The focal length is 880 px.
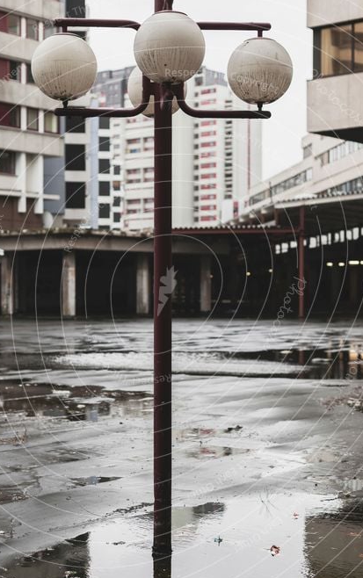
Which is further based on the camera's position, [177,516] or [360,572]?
[177,516]

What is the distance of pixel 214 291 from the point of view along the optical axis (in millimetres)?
78902

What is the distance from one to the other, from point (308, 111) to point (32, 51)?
30.2 metres

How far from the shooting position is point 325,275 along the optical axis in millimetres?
79173

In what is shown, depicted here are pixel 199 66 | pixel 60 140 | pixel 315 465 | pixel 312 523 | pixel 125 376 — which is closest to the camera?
pixel 199 66

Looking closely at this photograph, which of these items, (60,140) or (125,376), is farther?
(60,140)

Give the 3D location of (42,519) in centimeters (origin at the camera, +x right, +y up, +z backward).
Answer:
(-104, -173, -655)

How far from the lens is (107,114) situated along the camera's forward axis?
18.9ft

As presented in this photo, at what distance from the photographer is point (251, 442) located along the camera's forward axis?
9805 mm

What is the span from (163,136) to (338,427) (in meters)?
6.09

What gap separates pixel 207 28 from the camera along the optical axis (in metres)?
5.99

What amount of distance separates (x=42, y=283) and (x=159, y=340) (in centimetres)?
5896

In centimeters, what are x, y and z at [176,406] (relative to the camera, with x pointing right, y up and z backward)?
(-8, -174, -1306)

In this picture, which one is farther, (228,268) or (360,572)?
(228,268)

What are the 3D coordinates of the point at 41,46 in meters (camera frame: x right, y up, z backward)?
(-0.90, 1.56, -5.69)

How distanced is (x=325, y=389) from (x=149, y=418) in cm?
423

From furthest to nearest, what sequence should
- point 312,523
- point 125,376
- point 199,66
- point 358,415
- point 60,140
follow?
point 60,140
point 125,376
point 358,415
point 312,523
point 199,66

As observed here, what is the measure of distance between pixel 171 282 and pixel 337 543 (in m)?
2.11

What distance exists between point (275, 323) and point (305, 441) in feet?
110

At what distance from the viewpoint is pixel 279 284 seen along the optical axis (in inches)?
2820

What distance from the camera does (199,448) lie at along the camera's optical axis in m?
9.43

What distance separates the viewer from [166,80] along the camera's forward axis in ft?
17.8

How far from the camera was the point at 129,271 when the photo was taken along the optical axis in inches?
2601
